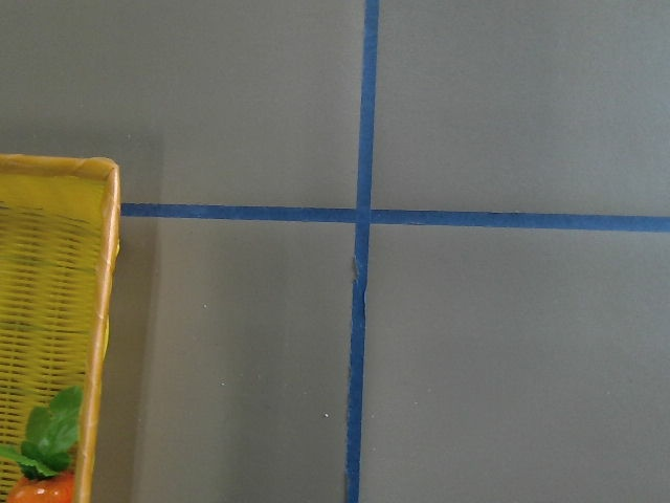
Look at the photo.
What's the depth of the spot at [545, 92] in this frame in centimeters? Roughly is fine. Write numbers in words. Thirty-three centimetres
Guess how far the spot at [544, 447] is from the lens. Report lengths in centimeters. Roughly is fine. Write numbers in words. Thirty-two centimetres
Guess how far the spot at [616, 166] is from the lens. Report lengths in centimeters. Roughly is fine. Write numbers in words. Thirty-two centimetres
Estimate how far from the lens the spot at [262, 52] is. Report lengths in centimeters. Roughly is fine. Write numbers in words. Thirty-six centimetres
Estimate the distance from the camera to the spot at [216, 396]. Report lengths in centimeters. Roughly is fine. Write numbers in words. Thirty-five centimetres
